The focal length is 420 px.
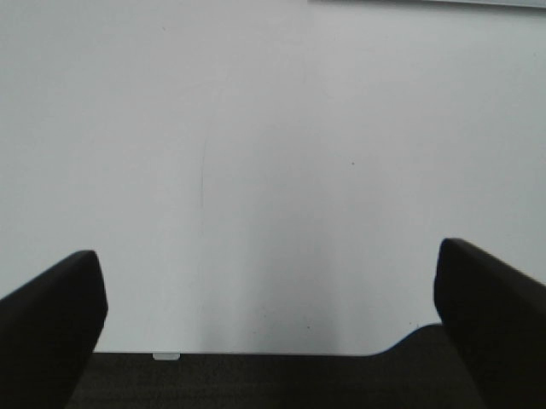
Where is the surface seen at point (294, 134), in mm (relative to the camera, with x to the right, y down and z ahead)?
(21, -47, 379)

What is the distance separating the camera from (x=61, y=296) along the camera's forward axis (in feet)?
0.32

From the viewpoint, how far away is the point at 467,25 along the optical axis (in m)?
0.44

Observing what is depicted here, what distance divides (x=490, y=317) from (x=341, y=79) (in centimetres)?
33.5

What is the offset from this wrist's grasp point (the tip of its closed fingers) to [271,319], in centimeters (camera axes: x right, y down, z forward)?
(0.0, 6.8, 19.4)

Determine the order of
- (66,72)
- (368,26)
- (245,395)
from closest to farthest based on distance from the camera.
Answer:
(245,395), (66,72), (368,26)

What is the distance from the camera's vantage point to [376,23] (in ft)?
1.42

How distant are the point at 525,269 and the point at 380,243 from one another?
0.12 metres

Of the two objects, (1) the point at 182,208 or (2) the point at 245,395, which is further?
(1) the point at 182,208

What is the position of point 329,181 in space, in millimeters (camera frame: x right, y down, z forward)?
(50, -3, 363)

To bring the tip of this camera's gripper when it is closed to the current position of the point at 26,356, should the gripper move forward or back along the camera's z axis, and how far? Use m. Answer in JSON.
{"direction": "back", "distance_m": 0.036}

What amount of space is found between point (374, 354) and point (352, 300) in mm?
40

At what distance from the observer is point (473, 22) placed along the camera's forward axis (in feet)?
1.44

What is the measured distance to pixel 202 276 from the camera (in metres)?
0.33

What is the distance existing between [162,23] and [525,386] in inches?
16.50

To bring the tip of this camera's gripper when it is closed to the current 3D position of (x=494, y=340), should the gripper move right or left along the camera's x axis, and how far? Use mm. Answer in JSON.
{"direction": "right", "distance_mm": 51}

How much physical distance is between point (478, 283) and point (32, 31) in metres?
0.45

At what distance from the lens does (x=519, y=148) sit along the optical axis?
15.15 inches

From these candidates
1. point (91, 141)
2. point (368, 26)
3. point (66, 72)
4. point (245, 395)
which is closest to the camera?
point (245, 395)

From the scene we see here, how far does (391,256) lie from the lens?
1.113 feet

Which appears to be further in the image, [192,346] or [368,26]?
[368,26]

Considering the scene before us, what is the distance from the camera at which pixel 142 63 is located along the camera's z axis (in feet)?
1.31

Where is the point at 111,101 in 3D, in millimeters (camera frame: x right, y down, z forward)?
(-144, -76, 381)

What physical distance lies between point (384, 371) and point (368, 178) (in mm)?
152

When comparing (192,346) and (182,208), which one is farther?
(182,208)

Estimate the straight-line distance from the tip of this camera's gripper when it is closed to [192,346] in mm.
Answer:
210

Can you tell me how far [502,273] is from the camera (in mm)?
97
